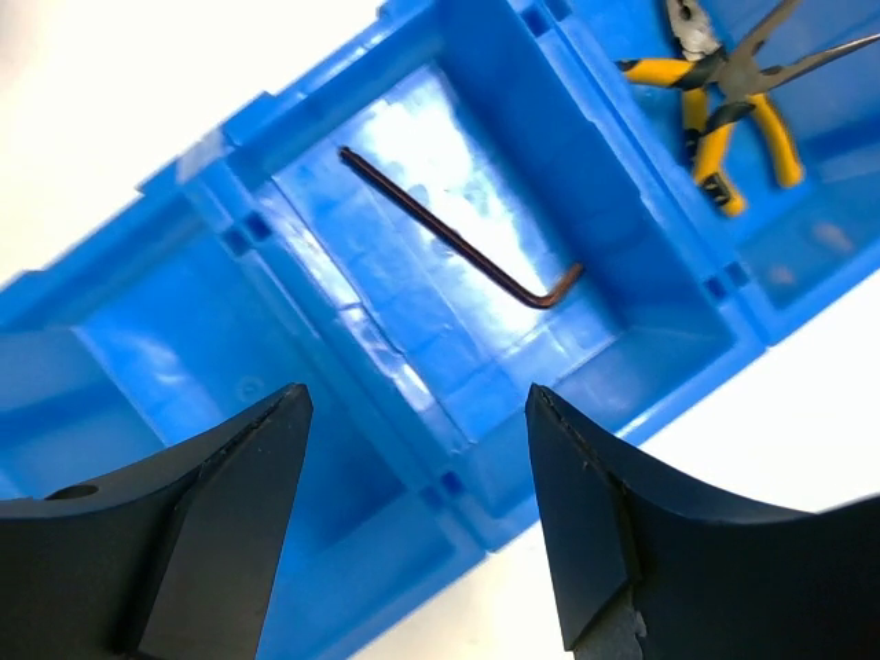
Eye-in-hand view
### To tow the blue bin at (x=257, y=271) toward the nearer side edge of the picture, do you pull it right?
No.

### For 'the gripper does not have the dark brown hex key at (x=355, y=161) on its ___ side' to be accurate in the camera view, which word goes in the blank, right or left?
Right.

